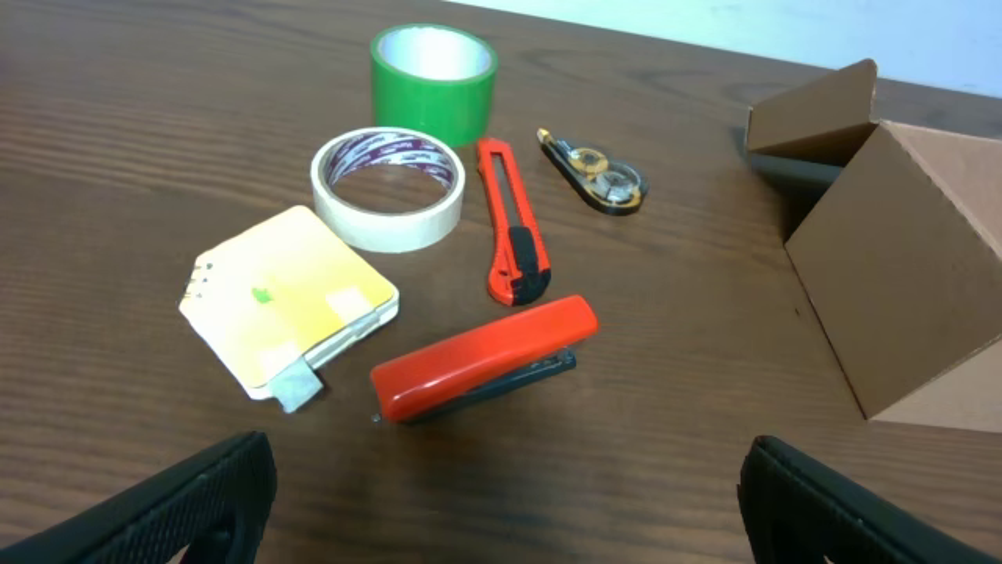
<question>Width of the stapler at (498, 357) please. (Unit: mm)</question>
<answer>32 mm</answer>
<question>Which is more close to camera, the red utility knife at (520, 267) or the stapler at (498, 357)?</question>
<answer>The stapler</answer>
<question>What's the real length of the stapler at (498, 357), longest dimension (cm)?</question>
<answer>10.9 cm</answer>
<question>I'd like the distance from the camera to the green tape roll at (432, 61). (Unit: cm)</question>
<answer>37.1 cm</answer>
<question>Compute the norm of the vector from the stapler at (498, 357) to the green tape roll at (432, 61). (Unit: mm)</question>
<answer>244 mm</answer>
